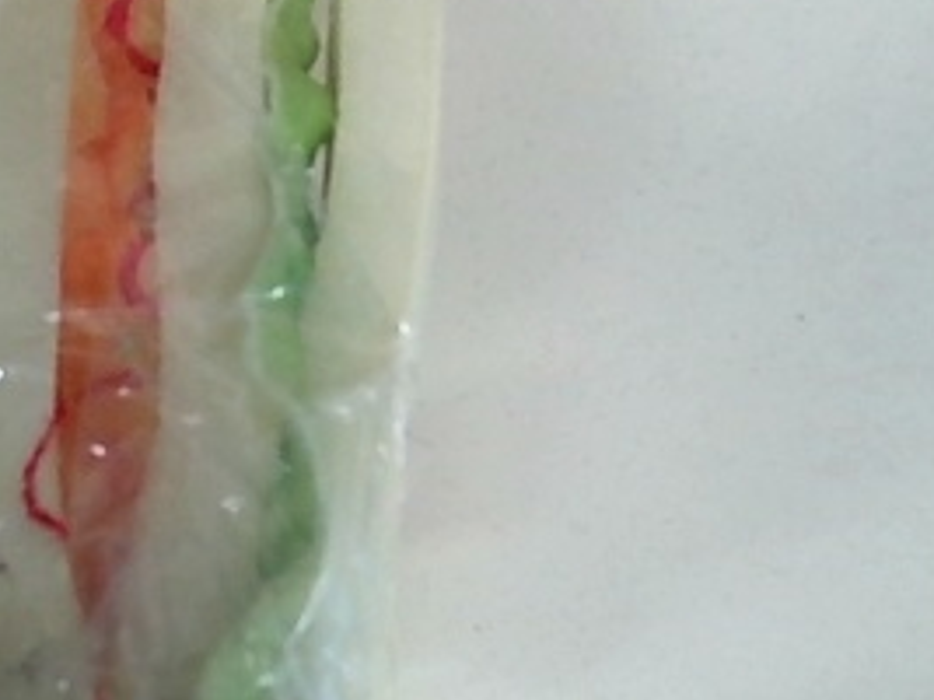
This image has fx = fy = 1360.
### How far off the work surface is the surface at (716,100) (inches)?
about 0.0 inches

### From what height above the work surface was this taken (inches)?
about 8.2 inches

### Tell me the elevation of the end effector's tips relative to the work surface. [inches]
about 2.8 inches

